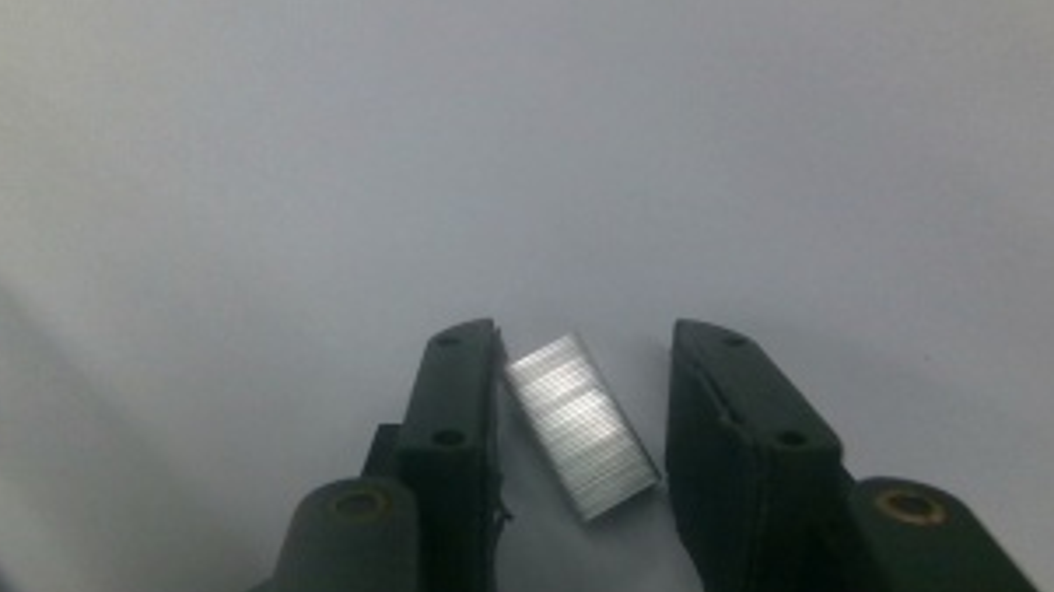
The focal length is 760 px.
[request] How long is the silvery staple strip please? Don't use digits.
[reply] Twenty-four millimetres
[request] Can you estimate how wide the silvery staple strip actually is? Don't use digits.
[reply] Eleven millimetres
